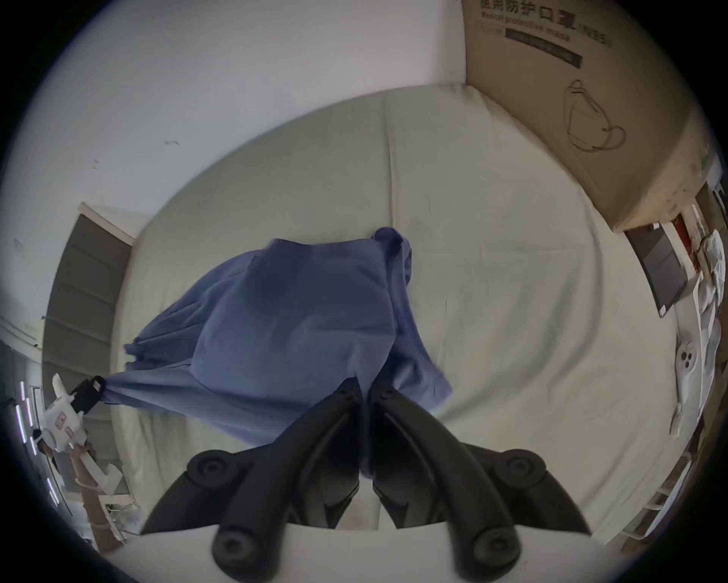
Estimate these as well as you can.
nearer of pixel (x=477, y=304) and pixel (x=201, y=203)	pixel (x=477, y=304)
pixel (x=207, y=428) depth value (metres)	0.220
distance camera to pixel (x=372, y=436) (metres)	0.086
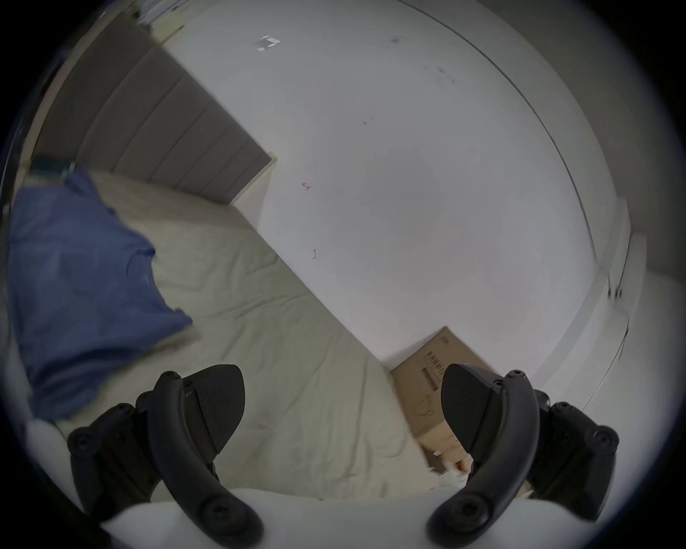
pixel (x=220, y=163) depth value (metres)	0.685
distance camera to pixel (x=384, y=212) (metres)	1.116
